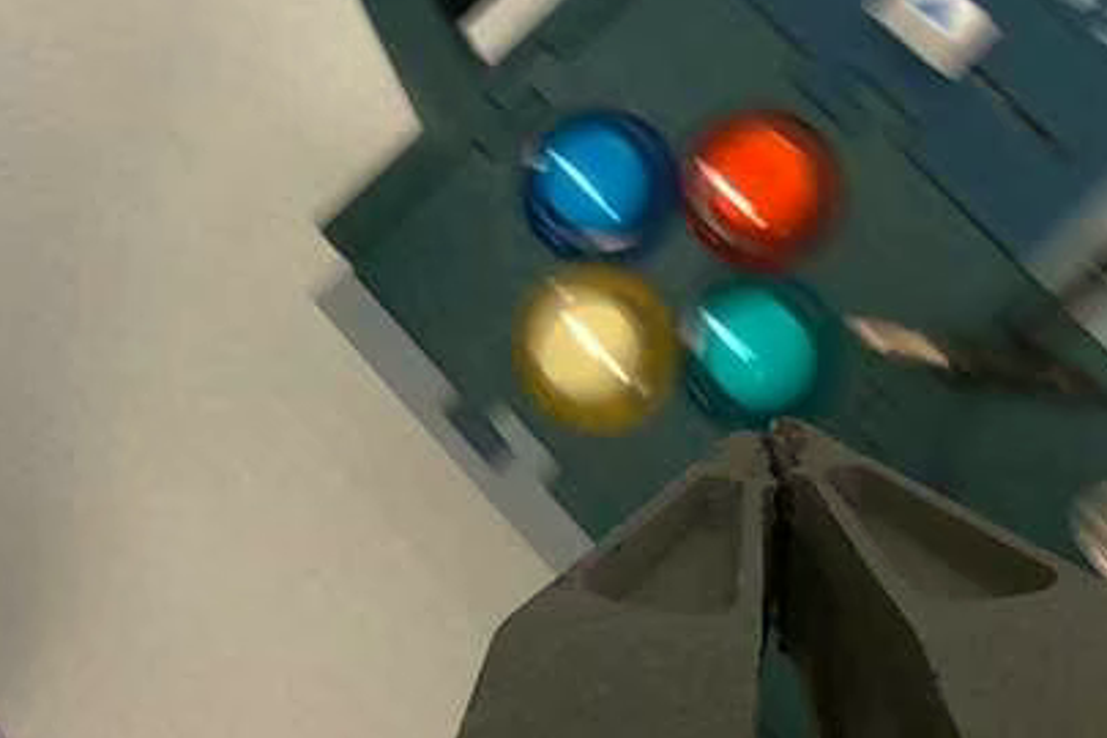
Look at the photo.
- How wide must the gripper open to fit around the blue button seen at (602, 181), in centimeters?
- Approximately 3.0 cm.
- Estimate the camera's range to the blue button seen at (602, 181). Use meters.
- Somewhere near 0.231 m.
